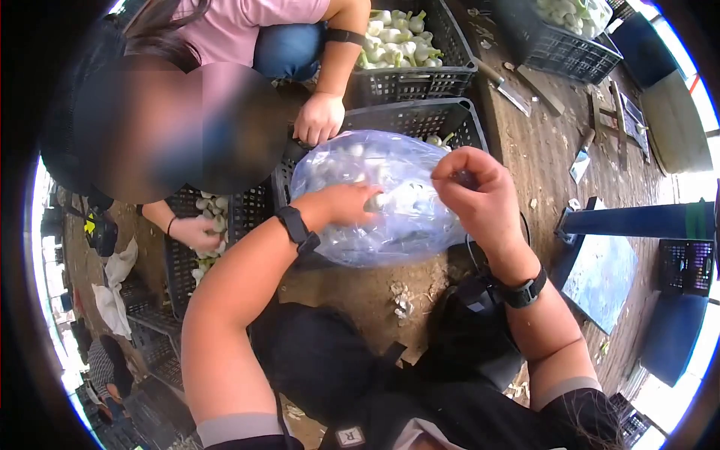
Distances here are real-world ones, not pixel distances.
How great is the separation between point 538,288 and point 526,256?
46 millimetres

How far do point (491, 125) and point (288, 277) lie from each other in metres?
0.75

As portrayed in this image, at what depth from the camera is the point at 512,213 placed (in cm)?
18.6

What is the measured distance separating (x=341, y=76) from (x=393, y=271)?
514 mm

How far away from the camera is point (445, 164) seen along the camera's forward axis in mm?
200

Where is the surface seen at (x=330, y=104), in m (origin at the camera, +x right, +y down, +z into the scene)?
(-0.095, -0.236, 0.383)

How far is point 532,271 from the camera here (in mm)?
199

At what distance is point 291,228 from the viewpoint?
262 mm

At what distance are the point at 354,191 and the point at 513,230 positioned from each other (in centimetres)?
26.3

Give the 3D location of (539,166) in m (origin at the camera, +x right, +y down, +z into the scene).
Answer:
(0.458, -0.183, 0.535)

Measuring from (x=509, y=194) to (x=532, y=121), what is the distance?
572mm

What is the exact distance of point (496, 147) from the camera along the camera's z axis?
0.56m

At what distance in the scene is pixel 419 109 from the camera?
0.43m

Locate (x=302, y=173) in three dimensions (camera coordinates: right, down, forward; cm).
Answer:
(-13.0, -9.4, 35.8)

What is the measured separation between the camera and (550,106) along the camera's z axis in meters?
0.53

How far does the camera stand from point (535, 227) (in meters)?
0.53

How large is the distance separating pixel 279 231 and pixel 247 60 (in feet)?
1.12

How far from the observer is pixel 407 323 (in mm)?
659
